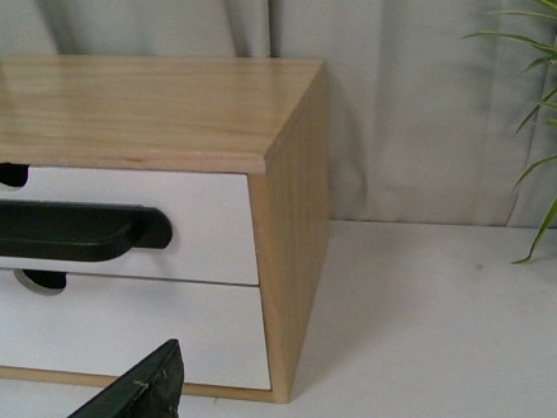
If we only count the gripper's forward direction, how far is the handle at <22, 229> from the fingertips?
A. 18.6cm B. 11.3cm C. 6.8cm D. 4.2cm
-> A
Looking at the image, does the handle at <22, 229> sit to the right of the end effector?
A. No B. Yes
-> A
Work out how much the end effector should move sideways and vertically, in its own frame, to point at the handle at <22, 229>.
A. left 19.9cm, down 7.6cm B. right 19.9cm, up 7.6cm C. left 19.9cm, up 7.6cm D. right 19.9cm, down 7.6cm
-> A
